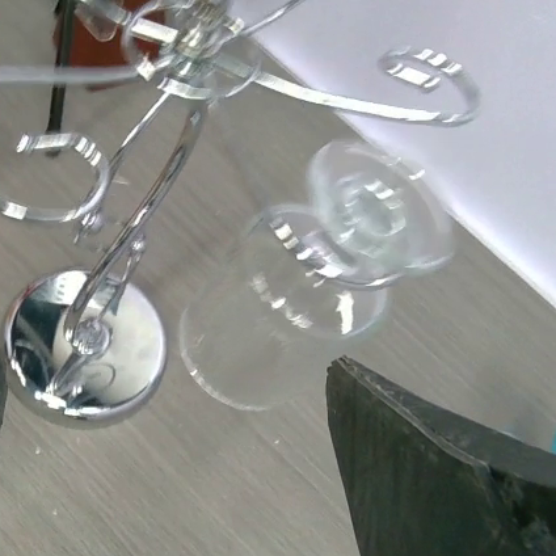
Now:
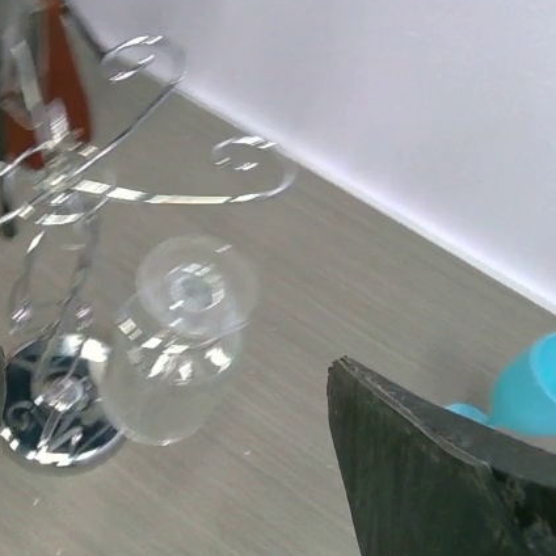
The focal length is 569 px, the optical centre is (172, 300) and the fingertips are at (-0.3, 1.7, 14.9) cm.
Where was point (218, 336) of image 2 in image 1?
[397, 275]
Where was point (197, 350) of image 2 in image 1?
[364, 288]
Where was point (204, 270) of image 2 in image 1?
[387, 192]
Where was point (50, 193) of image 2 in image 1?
[183, 57]
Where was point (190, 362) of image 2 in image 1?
[352, 300]
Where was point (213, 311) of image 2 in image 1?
[393, 240]
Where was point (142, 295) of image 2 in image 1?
[307, 195]
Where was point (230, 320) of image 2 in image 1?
[412, 258]
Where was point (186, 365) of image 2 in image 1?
[347, 302]
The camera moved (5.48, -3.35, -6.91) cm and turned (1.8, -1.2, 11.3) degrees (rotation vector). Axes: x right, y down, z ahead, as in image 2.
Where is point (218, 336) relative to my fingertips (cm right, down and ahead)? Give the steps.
Match in image 1: (397, 275)
Lens distortion: small
With the camera's turn undone = (397, 275) rotated by (-1.8, 1.2, -11.3) degrees = (403, 248)
Parallax in x = 403 - 218 = 185 px
Pixels from centre = 403 - 172 = 231 px
Depth = (focal length × move right - pixels from centre × move ahead) / parallax = (569 × 5.48 - 231 × (-6.91)) / 185 = (3118.12 - (-1596.21)) / 185 = 4714.33 / 185 = 25.5 cm
Right of the camera = (x - centre x) × depth / focal length = (218 - 172) × 25.5 / 569 = 2.1 cm
Down from the camera = (y - centre y) × depth / focal length = (336 - 300) × 25.5 / 569 = 1.6 cm
From the fingertips = (right, down, depth) - fingertips = (2.1, 1.6, 25.5) - (-0.3, 1.7, 14.9) = (2.4, -0.1, 10.6) cm
Between the fingers? no
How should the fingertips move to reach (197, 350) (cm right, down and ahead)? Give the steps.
Match in image 1: (364, 288)
Lens distortion: small
With the camera's turn undone = (364, 288) rotated by (-1.8, 1.2, -11.3) degrees = (373, 267)
Parallax in x = 373 - 197 = 176 px
Pixels from centre = 373 - 172 = 201 px
Depth = (focal length × move right - pixels from centre × move ahead) / parallax = (569 × 5.48 - 201 × (-6.91)) / 176 = (3118.12 - (-1388.91)) / 176 = 4507.03 / 176 = 25.6 cm
Right of the camera = (x - centre x) × depth / focal length = (197 - 172) × 25.6 / 569 = 1.1 cm
Down from the camera = (y - centre y) × depth / focal length = (350 - 300) × 25.6 / 569 = 2.2 cm
From the fingertips = (right, down, depth) - fingertips = (1.1, 2.2, 25.6) - (-0.3, 1.7, 14.9) = (1.4, 0.5, 10.7) cm
Between the fingers? no
